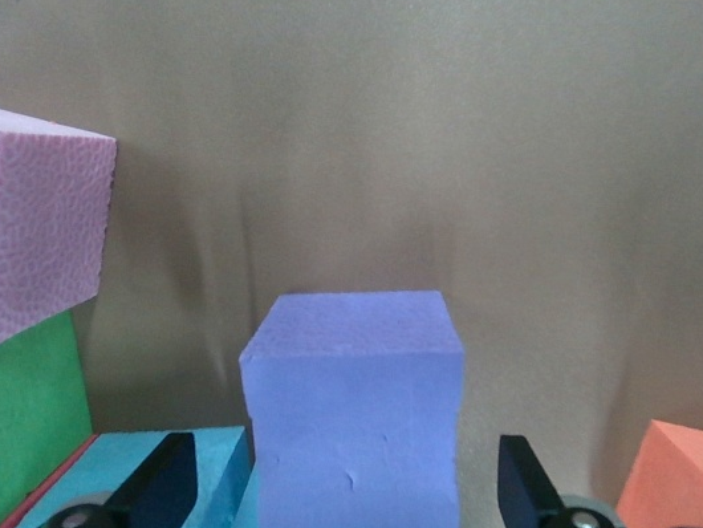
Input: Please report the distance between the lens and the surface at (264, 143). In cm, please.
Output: About 18.4 centimetres
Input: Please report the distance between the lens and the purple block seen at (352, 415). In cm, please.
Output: About 13.5 centimetres
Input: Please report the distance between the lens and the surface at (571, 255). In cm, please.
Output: About 18.6 centimetres
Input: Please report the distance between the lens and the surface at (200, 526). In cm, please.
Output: About 15.0 centimetres
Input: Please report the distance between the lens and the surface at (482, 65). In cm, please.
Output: About 17.5 centimetres
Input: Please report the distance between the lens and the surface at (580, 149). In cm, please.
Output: About 17.8 centimetres
